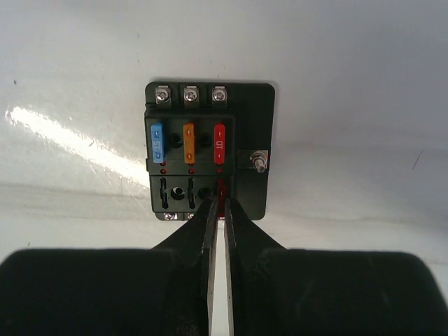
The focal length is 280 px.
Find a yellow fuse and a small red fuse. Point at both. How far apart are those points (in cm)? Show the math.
Yellow fuse: at (189, 127), depth ≈ 13.8 cm
Small red fuse: at (220, 129), depth ≈ 13.9 cm
Offset across the image ≈ 1.5 cm
Depth offset = 13.9 - 13.8 = 0.1 cm
Straight-line distance = √(offset across the image² + depth offset²) = √(1.5² + 0.1²) = 1.5 cm
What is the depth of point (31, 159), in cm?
16.7
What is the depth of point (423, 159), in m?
0.172
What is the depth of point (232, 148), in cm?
14.7
